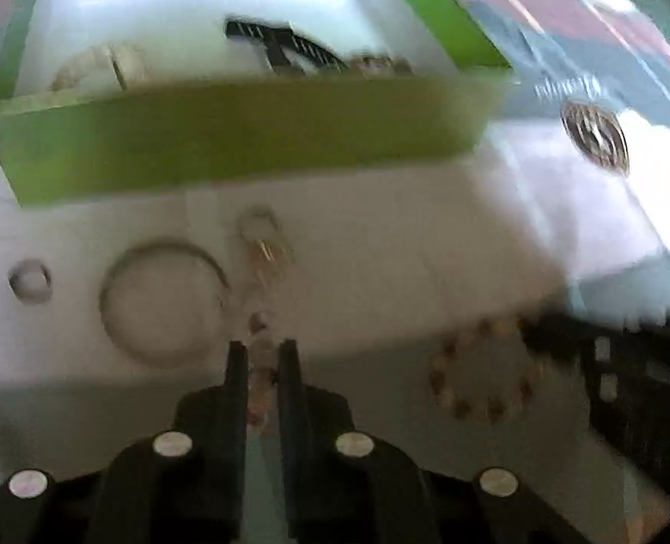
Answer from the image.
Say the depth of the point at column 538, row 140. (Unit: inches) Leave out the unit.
13.0
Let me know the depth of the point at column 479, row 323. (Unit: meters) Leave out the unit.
0.239
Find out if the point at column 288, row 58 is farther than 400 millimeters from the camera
No
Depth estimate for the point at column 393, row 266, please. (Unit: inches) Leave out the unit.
9.5
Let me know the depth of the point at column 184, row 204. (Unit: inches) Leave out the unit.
8.9
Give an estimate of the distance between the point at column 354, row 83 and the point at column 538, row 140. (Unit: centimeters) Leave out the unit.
19.8
